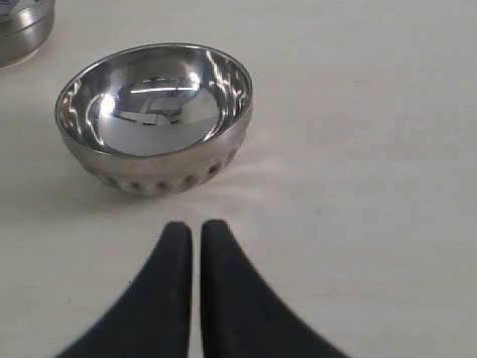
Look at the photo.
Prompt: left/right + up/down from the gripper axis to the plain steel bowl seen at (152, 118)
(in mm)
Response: In the gripper frame, pointing the fingers straight at the plain steel bowl seen at (152, 118) calls for a shift of 31 mm to the left and 52 mm down.

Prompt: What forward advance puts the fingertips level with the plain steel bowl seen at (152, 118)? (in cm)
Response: Along the gripper's pointing direction, the plain steel bowl seen at (152, 118) lies ahead of the fingertips by 24.1 cm.

